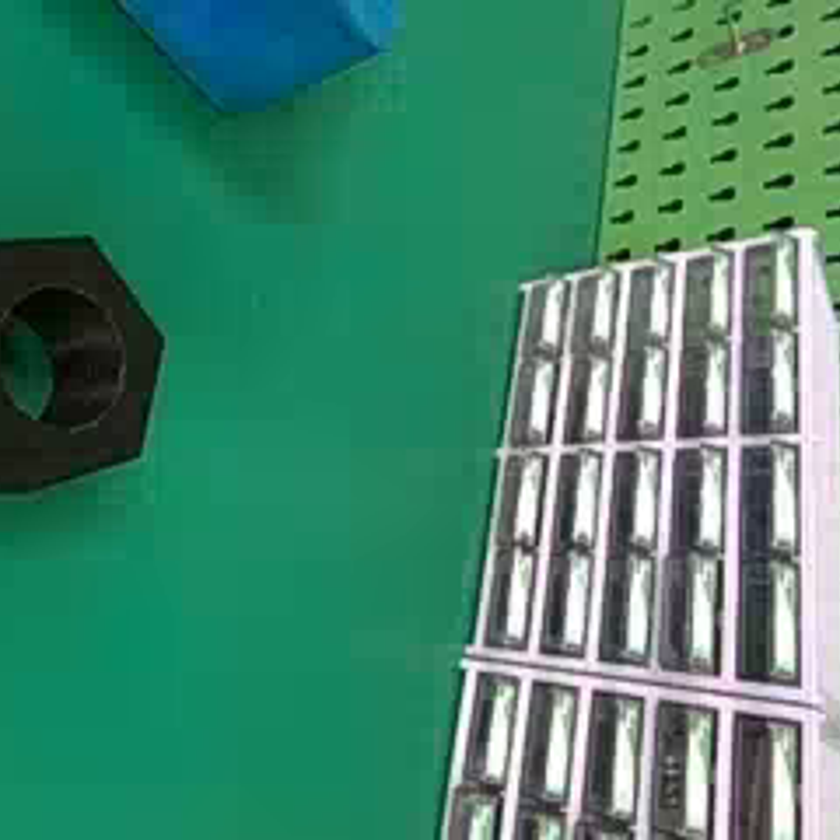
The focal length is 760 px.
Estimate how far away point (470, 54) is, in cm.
62.8
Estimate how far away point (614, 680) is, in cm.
48.8
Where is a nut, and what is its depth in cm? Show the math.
Location: (43, 285)
Edges: (17, 243), (17, 491)
Size in the image = 491 − 243 = 248 px
True size ≈ 8.5 cm
Depth = focal length × true size / size in the image = 760 × 8.5 / 248 = 26.0 cm
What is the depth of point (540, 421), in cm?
59.8
